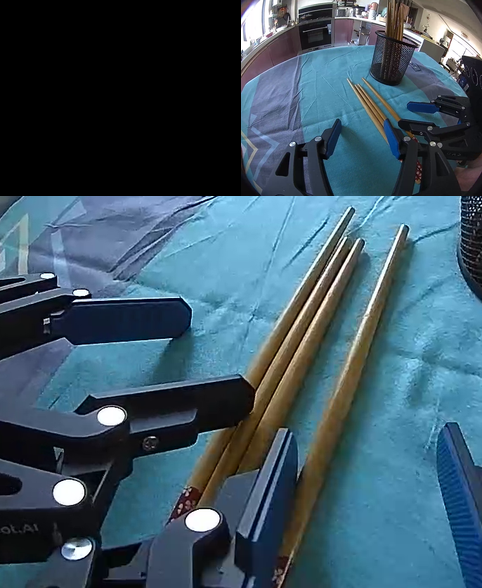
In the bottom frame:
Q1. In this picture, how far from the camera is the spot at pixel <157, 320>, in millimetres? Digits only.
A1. 181

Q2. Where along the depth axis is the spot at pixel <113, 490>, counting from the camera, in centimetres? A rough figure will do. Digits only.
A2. 10

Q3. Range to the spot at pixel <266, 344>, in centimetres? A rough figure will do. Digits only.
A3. 16

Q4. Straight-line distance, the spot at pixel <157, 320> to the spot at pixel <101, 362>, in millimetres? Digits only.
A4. 40

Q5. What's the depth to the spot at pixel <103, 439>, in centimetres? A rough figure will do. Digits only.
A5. 10

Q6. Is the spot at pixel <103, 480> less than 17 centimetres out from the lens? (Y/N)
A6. Y.

